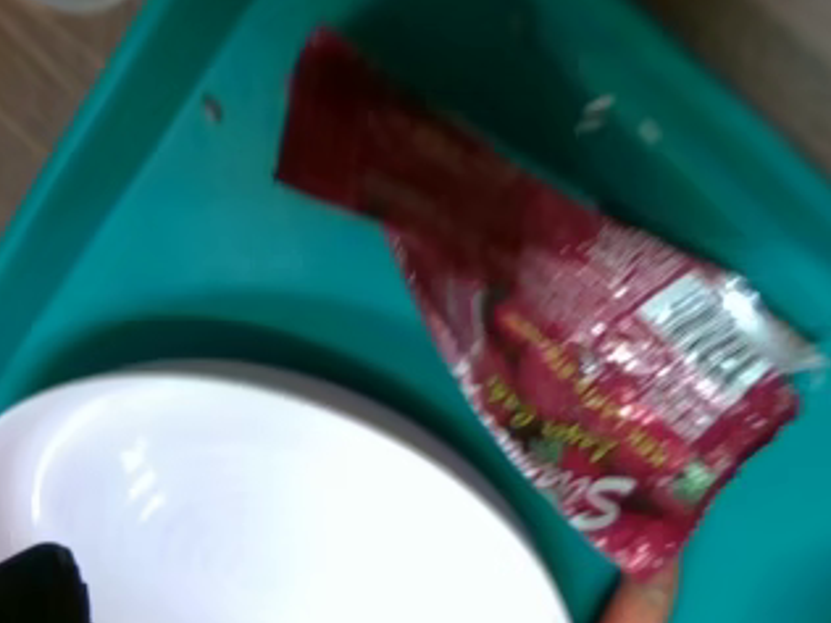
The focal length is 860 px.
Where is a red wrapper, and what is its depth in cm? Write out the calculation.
Location: (619, 353)
Edge pixels: (293, 94), (736, 469)
Size in pixels = √((736 − 293)² + (469 − 94)²) = 580 px
Physical size ≈ 13.0 cm
Depth = focal length × physical size / size in pixels = 860 × 13.0 / 580 = 19.3 cm
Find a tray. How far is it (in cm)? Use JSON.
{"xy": [164, 261], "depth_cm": 21.1}
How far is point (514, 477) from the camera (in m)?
0.228
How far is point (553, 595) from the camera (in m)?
0.216
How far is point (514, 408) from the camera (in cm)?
19.3
